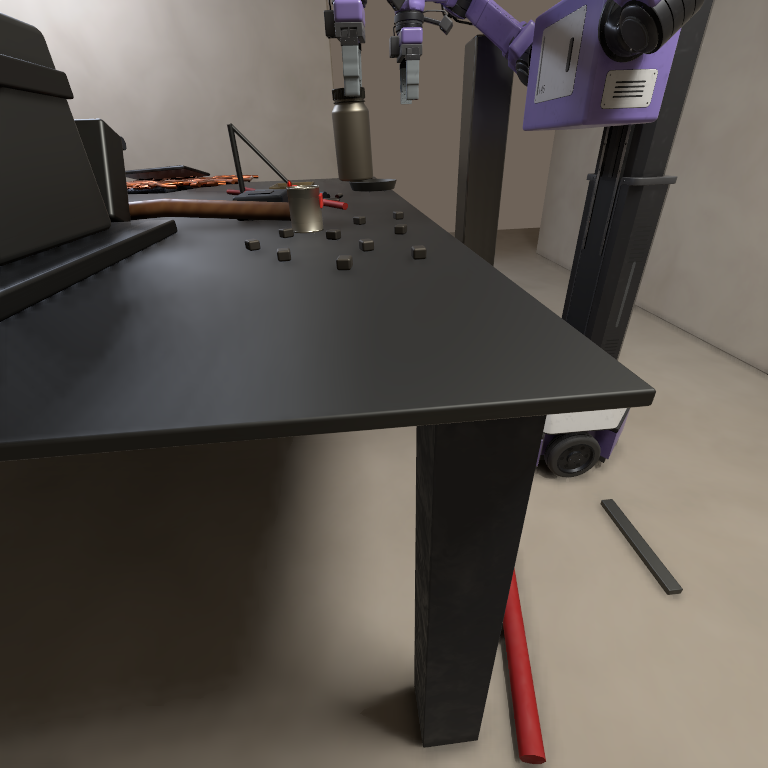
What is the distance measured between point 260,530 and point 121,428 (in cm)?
95.7

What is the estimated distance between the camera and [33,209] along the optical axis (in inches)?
24.14

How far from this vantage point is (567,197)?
3204mm

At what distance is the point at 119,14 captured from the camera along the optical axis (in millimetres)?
2391

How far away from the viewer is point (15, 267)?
55.6 centimetres

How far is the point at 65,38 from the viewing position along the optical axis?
2422 mm

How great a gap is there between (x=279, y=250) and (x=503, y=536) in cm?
53.3

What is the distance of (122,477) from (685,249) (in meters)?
2.804

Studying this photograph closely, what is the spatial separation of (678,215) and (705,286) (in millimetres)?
437

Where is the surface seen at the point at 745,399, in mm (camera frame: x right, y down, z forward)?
(1452, 62, 1599)

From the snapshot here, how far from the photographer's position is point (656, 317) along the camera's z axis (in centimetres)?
235.9

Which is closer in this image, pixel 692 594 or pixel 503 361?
pixel 503 361

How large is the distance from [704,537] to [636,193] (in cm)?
90.9

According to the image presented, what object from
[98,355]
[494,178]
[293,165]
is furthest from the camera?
[293,165]

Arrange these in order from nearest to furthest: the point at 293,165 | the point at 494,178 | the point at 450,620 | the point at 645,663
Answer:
the point at 450,620, the point at 645,663, the point at 494,178, the point at 293,165

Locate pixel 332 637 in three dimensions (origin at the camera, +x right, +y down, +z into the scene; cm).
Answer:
(-11.3, 55.5, 87.2)

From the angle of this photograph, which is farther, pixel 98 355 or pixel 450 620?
pixel 450 620

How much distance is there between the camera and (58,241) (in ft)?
2.174

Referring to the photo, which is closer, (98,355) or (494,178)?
(98,355)

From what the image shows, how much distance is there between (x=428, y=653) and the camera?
0.540 meters

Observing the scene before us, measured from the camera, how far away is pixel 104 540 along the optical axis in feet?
3.656

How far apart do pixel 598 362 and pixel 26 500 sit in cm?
164.9

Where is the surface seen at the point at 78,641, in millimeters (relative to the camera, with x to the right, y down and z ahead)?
(-678, 571, 883)
